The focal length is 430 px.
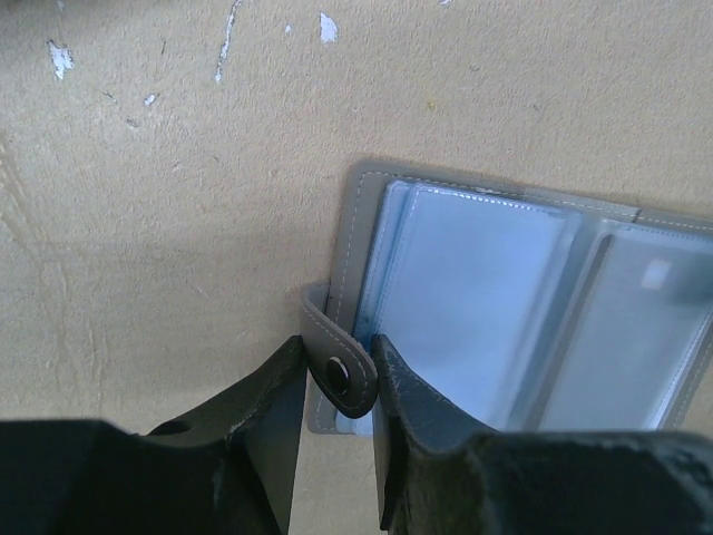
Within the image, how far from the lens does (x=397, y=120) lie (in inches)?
5.23

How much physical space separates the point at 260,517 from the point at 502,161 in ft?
0.404

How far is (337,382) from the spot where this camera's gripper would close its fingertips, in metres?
0.028

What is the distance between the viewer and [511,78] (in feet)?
0.440

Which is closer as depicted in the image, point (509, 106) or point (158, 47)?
point (158, 47)

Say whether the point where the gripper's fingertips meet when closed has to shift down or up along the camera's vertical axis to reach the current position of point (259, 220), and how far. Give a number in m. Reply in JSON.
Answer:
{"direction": "up", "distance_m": 0.041}

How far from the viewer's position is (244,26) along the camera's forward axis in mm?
117

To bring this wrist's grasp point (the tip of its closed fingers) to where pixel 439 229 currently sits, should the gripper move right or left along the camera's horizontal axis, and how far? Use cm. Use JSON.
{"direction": "right", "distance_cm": 3.3}

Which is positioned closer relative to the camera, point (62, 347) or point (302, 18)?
point (302, 18)

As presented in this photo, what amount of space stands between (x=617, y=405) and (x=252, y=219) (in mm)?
165

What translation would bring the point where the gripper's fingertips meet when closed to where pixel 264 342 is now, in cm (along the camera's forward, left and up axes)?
(0.4, 2.6, 0.0)

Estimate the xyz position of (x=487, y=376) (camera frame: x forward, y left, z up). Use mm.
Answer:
(163, -47, -39)

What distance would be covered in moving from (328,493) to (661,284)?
6.14 inches

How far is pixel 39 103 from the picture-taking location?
4.53 inches

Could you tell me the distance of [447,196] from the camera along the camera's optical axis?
139 millimetres

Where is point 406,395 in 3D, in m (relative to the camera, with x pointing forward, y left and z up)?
(0.091, -0.009, -0.026)

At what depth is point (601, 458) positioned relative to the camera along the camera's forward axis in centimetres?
3.2

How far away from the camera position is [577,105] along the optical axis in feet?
0.462

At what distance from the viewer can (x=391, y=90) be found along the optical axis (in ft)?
0.425

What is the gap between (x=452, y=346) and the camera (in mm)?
155

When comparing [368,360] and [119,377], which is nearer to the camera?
[368,360]

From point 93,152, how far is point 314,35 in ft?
0.232

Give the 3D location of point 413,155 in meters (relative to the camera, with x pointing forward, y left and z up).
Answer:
(0.138, -0.016, 0.037)

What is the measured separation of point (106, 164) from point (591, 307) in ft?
0.550

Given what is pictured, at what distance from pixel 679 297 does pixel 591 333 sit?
38mm
